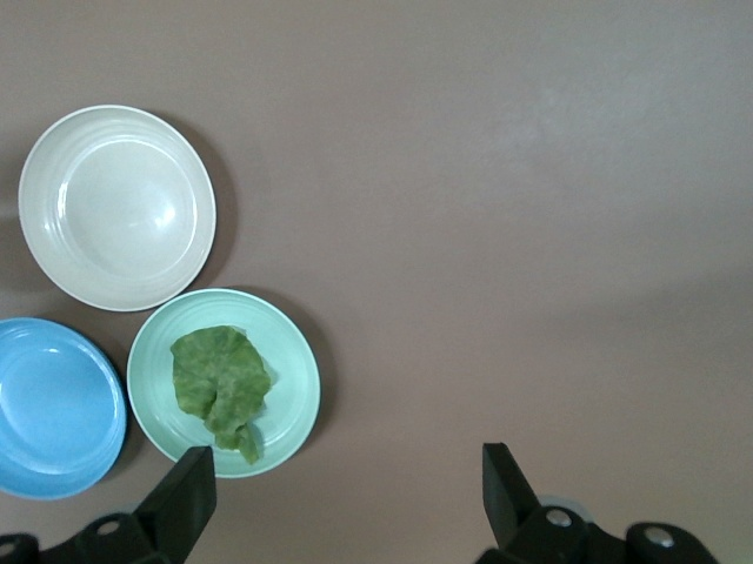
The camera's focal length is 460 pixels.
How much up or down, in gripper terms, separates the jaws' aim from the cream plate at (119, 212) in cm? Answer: I'd say 9.7 cm up.
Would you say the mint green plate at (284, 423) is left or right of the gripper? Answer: Left, I think.
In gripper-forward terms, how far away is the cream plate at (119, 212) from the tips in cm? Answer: Roughly 30.3 cm.
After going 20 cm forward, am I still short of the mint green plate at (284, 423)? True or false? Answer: true
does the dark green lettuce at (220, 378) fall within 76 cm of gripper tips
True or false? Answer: true
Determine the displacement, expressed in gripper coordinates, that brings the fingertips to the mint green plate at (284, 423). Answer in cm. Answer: You'd move 8.4 cm left, 11.9 cm down and 29.3 cm forward.
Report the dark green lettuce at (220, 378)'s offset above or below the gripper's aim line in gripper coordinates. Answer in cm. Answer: Go 6.9 cm down.
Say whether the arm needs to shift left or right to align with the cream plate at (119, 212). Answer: Left, as far as I can tell.
